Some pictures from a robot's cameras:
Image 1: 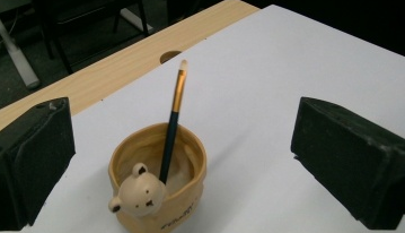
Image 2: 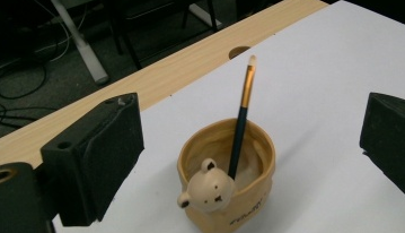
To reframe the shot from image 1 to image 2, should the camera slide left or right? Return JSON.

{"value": "left"}

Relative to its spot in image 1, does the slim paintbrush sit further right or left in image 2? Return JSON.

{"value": "right"}

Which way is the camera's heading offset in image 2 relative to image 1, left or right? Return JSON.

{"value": "left"}

